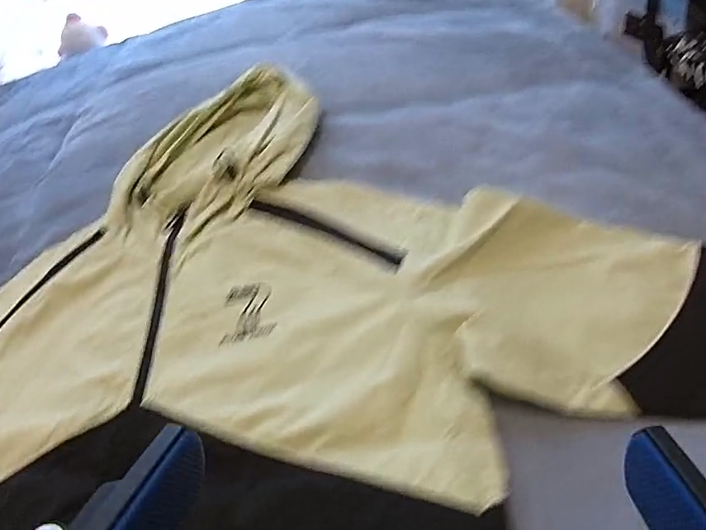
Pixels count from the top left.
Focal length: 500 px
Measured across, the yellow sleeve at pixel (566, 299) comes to 21 cm.
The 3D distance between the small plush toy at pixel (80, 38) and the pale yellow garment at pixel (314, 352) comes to 135 cm.
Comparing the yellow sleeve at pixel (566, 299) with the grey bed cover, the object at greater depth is the grey bed cover.
